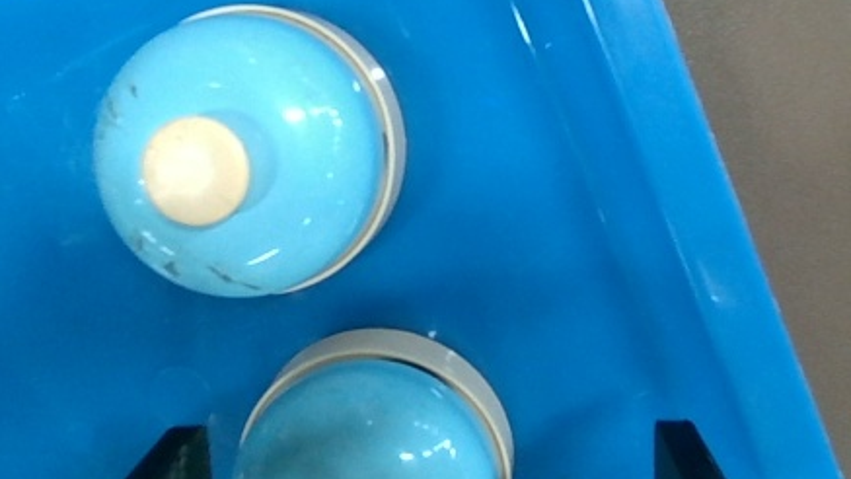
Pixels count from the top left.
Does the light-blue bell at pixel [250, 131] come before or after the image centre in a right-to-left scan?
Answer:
after
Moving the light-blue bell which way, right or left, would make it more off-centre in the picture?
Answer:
left
